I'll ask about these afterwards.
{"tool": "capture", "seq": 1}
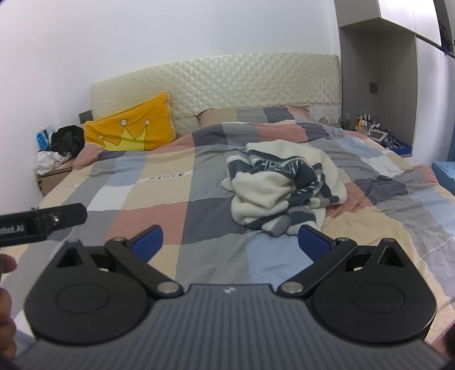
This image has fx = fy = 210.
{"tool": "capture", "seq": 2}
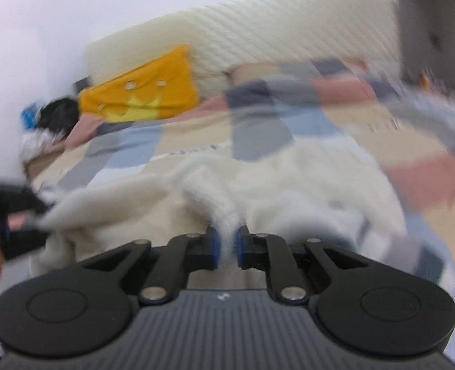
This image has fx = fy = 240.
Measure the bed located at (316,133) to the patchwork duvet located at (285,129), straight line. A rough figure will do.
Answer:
0.10 m
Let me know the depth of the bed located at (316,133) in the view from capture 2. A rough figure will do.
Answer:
0.65 m
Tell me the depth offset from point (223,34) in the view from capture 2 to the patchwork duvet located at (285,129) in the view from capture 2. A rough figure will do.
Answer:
-0.31 m
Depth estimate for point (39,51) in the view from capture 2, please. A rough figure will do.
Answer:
1.08 m
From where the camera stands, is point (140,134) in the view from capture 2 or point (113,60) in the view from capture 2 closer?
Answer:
point (140,134) in the view from capture 2
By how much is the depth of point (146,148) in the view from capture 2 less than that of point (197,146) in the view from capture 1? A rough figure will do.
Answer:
0.29 m
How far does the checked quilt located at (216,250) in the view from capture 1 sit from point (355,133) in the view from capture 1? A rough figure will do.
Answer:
1.09 m
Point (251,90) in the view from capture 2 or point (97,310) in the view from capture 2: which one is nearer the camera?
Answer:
point (97,310) in the view from capture 2
